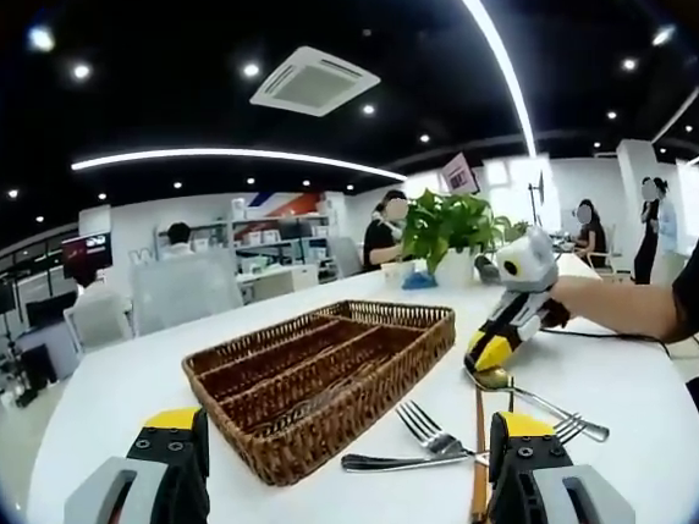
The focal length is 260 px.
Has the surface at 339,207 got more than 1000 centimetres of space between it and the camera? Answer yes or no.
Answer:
No.
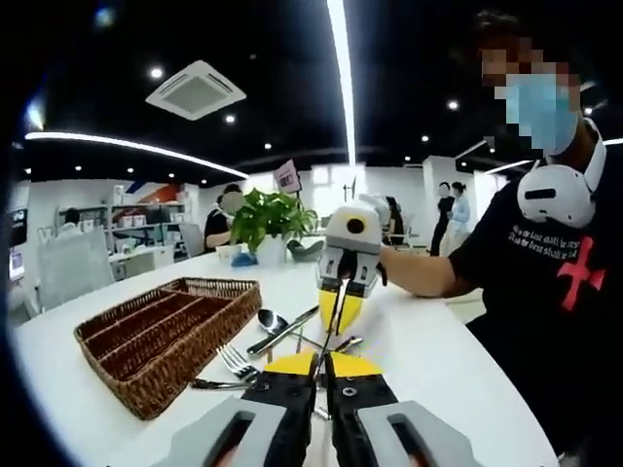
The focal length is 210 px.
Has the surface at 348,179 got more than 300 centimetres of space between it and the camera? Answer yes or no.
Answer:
Yes.
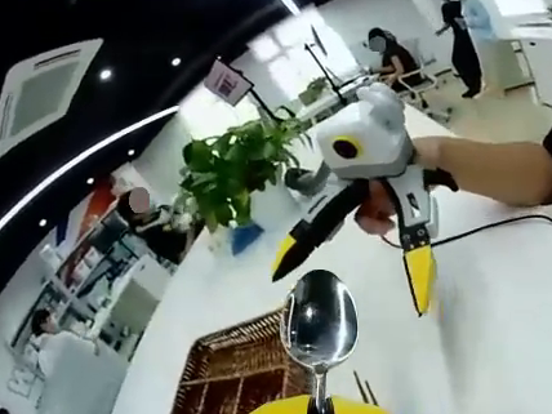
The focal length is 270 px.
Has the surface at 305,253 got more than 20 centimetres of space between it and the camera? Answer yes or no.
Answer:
Yes.
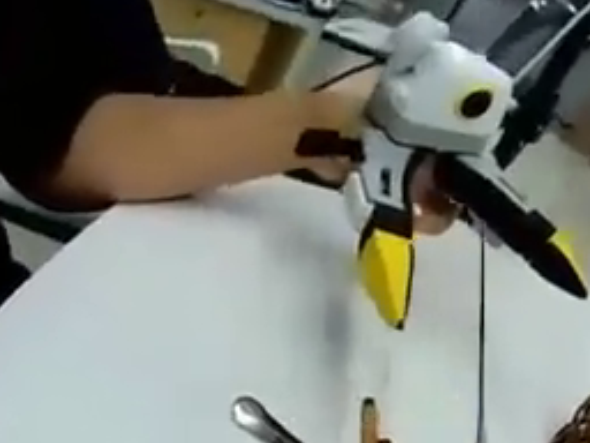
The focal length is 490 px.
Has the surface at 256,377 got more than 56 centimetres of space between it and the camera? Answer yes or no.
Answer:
No.
